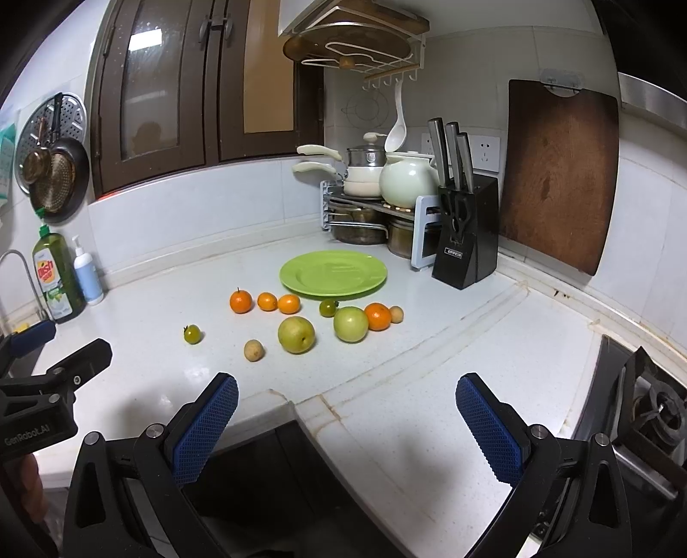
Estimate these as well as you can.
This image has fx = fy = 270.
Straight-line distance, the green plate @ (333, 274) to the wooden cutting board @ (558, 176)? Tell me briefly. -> Approximately 529 millimeters.
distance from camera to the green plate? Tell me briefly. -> Estimated at 551 millimeters.
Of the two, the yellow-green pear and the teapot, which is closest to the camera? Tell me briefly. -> The yellow-green pear is closer to the camera.
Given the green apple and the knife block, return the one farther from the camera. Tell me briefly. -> That's the knife block.
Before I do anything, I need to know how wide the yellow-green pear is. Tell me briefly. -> Just about 49 millimeters.
